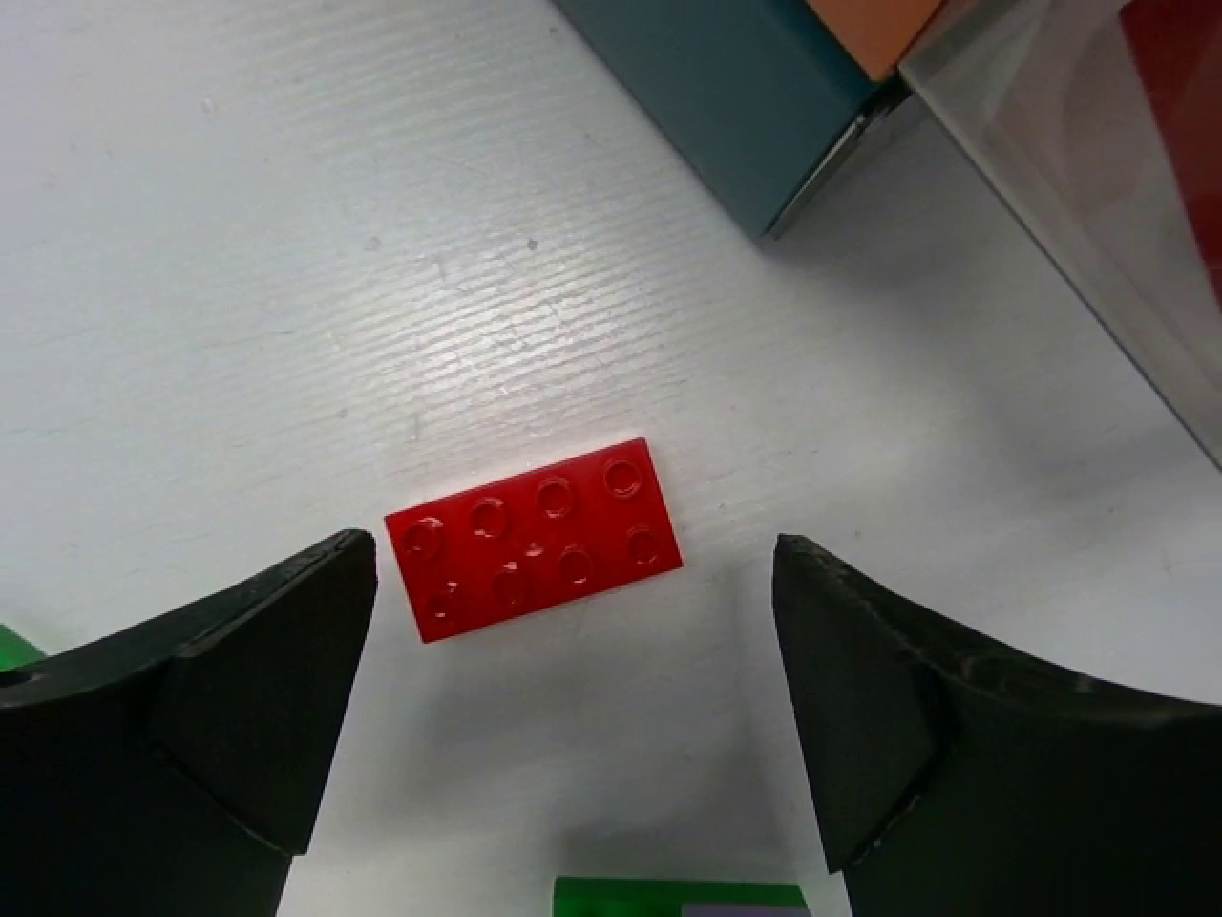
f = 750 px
The larger red lego near column 569, row 530 is roughly 3.1 centimetres across.
The overall length of the larger red lego near column 569, row 530 works out to 6.3 centimetres.
Looking through the camera, the larger red lego near column 569, row 530 is about 17.4 centimetres away.
